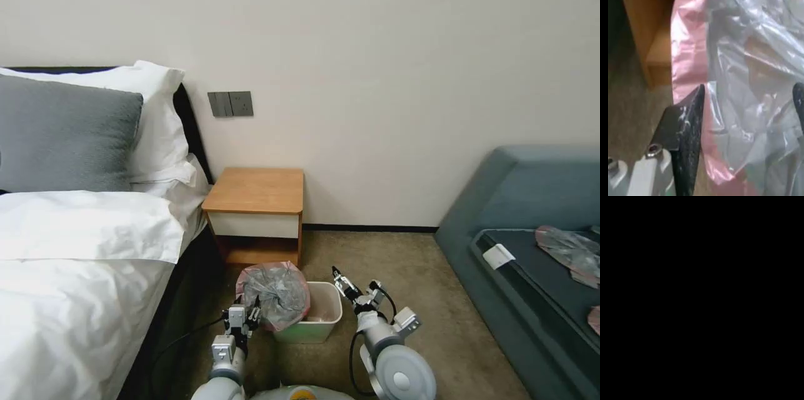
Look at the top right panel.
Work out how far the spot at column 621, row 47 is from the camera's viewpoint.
63.8 centimetres
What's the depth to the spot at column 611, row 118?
52.8 centimetres
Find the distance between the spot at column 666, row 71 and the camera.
54.1 centimetres
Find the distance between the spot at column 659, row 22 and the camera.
56.6 centimetres
